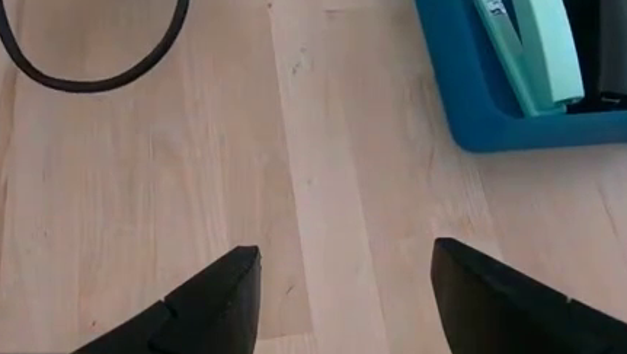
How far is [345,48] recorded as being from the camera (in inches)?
15.00

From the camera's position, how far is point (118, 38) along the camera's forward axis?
0.353 meters

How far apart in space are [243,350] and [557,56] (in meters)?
0.347

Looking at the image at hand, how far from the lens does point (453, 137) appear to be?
0.365m

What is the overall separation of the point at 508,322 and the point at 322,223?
0.823 feet

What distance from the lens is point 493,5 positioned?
40.0cm

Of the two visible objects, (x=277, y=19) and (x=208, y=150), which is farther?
(x=277, y=19)

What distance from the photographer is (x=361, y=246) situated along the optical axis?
32.2cm

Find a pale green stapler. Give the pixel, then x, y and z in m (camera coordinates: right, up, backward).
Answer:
(546, 29), at (0.171, 0.108, -0.351)

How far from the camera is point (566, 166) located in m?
0.371

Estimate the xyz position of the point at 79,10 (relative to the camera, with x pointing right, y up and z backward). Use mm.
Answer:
(-181, 128, -357)

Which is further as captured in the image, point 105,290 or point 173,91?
point 173,91

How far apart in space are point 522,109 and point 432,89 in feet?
0.241

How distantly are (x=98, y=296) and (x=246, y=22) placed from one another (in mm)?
231

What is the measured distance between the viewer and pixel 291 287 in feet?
0.998

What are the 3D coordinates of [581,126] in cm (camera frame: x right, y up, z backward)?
(18.3, 3.5, -32.7)

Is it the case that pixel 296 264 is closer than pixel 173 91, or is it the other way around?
pixel 296 264

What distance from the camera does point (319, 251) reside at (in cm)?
31.6
